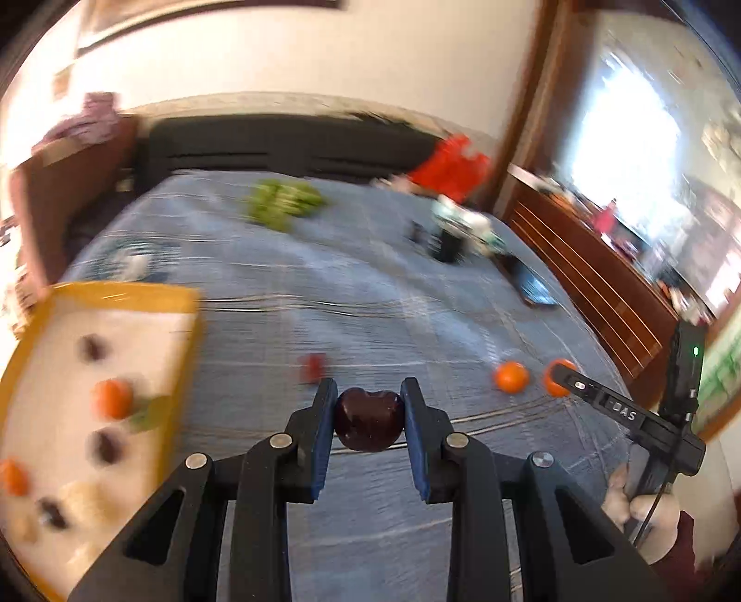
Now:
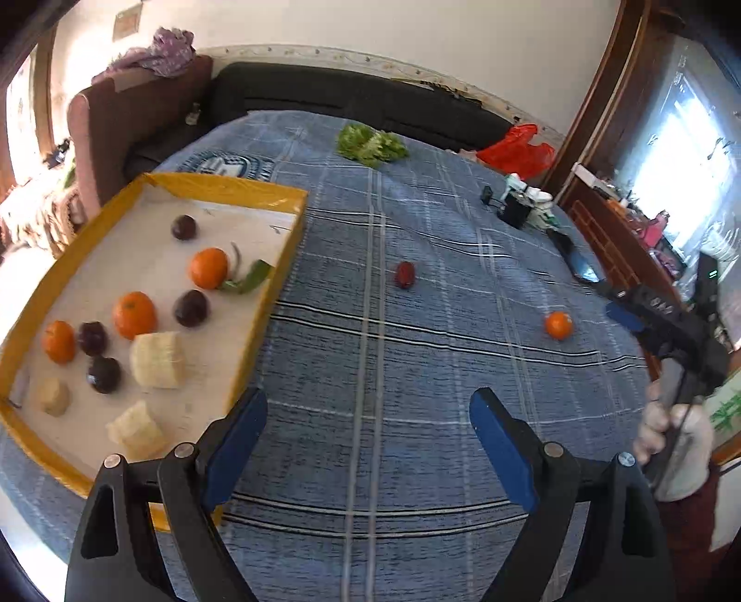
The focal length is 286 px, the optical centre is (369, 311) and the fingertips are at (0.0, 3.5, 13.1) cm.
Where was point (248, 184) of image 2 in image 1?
[142, 290]
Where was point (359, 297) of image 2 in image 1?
[265, 408]
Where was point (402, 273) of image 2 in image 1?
[311, 366]
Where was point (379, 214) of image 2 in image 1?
[286, 294]
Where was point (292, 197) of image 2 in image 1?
[186, 299]
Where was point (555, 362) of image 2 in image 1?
[511, 423]
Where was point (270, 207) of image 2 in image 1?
[168, 310]
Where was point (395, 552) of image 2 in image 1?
out of view
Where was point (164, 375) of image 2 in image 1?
[96, 521]
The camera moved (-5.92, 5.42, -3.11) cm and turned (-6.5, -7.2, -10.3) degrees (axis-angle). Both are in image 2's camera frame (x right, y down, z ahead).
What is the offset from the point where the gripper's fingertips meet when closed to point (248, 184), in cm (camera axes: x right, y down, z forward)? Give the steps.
Match in image 1: (142, 290)
Lens distortion: too large to triangulate
Depth ~ 27.8 cm
Right of the camera ~ -13.5 cm
Down from the camera ~ -14.3 cm
From the fingertips = (right, down, depth) - fingertips = (-13.5, -14.3, 27.8) - (0.0, 3.5, 13.1) = (-13.5, -17.8, 14.7) cm
Would the fingertips close on that exact spot? no
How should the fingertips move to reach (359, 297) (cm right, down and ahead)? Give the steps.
Match in image 1: (265, 408)
Lens distortion: too large to triangulate
Depth ~ 26.3 cm
Right of the camera = (x - centre x) * depth / focal length = (359 - 369) * 26.3 / 286 = -0.9 cm
Down from the camera = (y - centre y) * depth / focal length = (297 - 311) * 26.3 / 286 = -1.3 cm
From the fingertips = (right, down, depth) - fingertips = (-0.9, -1.3, 26.3) - (0.0, 3.5, 13.1) = (-0.9, -4.8, 13.2) cm
Would the fingertips close on that exact spot? no
